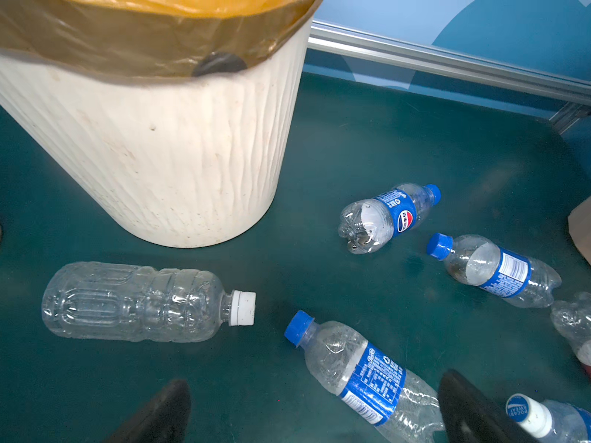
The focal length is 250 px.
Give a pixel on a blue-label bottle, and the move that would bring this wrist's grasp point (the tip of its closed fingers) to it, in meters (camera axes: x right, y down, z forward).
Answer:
(359, 376), offset (0.049, 0.067, 0.110)

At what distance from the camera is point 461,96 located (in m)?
0.53

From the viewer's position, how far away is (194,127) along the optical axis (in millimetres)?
160

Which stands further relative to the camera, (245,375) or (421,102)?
(421,102)

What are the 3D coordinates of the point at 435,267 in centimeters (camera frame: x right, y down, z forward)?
(19.2, 5.9, 32.5)

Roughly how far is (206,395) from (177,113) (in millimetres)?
219

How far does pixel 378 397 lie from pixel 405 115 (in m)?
0.46

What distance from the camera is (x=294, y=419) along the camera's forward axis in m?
0.22

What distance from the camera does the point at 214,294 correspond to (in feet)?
0.73

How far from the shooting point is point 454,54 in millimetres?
454

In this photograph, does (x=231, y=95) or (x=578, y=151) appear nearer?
(x=231, y=95)

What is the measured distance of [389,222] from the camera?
28.3 cm

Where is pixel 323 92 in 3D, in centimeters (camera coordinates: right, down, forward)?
(5.3, -22.1, 47.0)

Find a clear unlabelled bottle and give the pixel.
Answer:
(132, 304)

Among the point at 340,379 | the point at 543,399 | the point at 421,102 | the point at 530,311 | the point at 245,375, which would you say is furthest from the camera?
the point at 421,102

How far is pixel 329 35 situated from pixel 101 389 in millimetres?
529

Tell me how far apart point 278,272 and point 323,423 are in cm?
14.6

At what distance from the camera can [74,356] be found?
22.6cm

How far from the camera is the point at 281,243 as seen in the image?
309 mm
